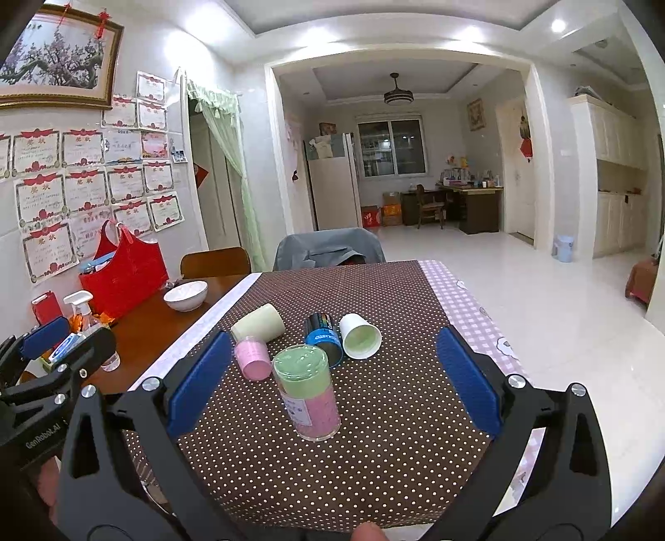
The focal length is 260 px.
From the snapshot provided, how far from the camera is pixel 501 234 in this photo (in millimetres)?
3453

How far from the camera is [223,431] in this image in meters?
0.300

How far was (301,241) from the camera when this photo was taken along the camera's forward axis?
47.88 inches

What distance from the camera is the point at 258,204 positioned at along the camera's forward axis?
2.520 meters

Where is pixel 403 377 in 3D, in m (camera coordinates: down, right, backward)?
(0.202, 0.117, -0.387)

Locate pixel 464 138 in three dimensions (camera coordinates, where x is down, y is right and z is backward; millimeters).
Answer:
(-2422, 2672, -4374)

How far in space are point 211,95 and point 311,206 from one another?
8.166 feet

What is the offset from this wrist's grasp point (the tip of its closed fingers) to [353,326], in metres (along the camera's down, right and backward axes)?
(0.088, 0.034, -0.324)

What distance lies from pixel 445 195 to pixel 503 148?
159.4 cm

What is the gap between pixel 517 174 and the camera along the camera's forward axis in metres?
3.104

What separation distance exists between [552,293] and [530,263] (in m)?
0.785

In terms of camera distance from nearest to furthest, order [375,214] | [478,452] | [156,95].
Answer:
[478,452] < [156,95] < [375,214]

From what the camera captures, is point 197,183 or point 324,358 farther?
point 197,183

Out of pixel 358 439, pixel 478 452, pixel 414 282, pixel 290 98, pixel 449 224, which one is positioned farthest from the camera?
pixel 449 224

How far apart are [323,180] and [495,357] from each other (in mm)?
3875

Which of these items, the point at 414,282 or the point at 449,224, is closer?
the point at 414,282

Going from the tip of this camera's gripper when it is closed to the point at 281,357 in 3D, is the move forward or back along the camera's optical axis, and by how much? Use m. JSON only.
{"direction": "forward", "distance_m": 0.159}

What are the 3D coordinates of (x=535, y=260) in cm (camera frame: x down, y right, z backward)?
(4.1, 236.1, -233.8)

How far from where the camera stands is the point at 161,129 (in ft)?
3.897

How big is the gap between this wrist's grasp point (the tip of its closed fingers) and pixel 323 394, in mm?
189

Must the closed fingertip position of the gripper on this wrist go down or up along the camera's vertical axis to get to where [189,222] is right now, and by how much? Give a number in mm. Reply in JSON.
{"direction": "up", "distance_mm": 274}

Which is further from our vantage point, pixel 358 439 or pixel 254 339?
pixel 254 339

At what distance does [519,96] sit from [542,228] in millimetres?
1825

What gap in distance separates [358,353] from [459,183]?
486.0 cm

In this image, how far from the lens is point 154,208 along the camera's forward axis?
1.188m

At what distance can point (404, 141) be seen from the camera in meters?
4.722

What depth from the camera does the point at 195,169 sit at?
2249 mm
